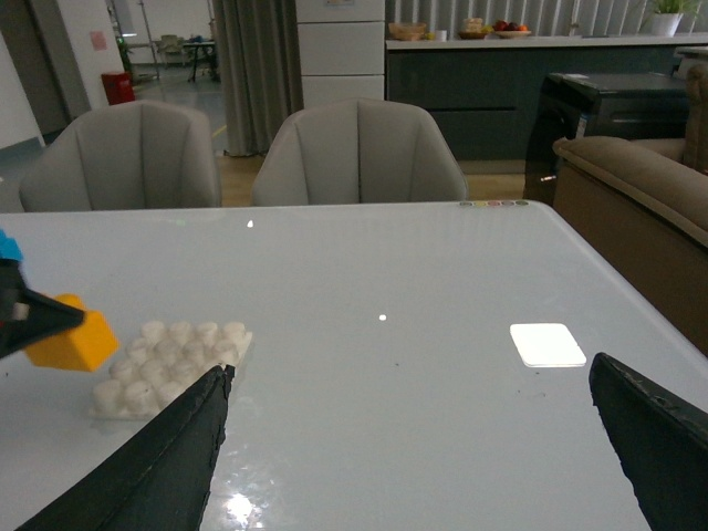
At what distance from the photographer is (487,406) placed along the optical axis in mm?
435

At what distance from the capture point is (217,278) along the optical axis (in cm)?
66.1

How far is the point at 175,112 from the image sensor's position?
37.68 inches

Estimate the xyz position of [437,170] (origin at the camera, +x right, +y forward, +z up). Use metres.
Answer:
(0.171, 0.904, 0.205)

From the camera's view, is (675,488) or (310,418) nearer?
(675,488)

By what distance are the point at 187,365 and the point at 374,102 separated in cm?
70.9

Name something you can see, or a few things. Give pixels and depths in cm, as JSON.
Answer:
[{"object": "sofa", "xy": [642, 188], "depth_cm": 108.2}, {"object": "yellow block", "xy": [72, 344], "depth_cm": 33.9}]

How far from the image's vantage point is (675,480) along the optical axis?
0.245 ft

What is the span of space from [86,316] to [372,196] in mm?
684

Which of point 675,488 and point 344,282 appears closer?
point 675,488

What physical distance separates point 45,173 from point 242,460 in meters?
0.87

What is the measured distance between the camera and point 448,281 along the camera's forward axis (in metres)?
0.64

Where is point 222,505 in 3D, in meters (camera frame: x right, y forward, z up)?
(-0.105, 0.350, -0.188)

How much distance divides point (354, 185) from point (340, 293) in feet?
1.31

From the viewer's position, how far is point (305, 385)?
464 millimetres

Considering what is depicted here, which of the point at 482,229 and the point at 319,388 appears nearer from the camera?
the point at 319,388

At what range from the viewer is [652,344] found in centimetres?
51.0

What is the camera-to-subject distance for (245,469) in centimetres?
37.8
